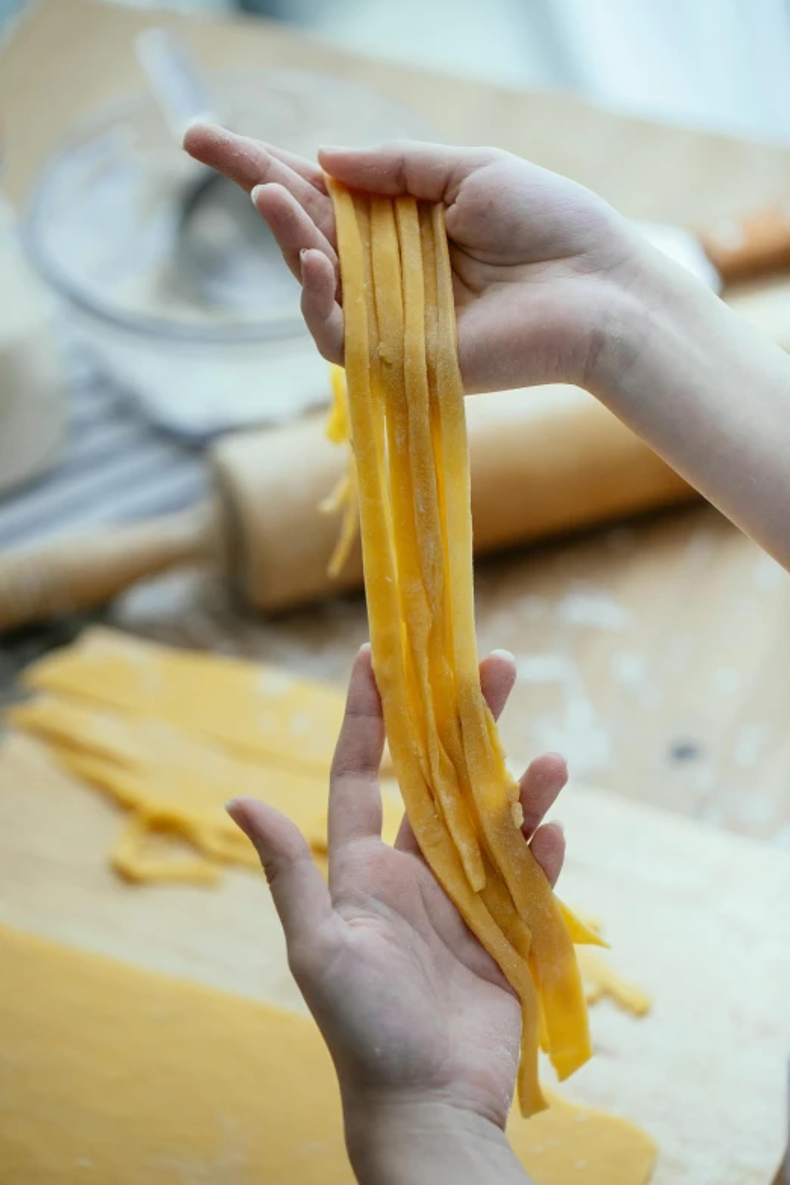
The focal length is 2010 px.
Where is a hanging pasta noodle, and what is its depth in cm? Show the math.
Position in the image: (441, 618)
Edge pixels: (357, 194), (531, 1110)
Span in the image = √((531 - 357)² + (1110 - 194)²) = 932 px
Actual span ≈ 34.0 cm
Depth = focal length × actual span / span in the image = 2010 × 34.0 / 932 = 73.3 cm
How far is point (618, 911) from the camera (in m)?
0.866
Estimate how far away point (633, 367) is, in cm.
74.7
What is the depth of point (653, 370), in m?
0.745
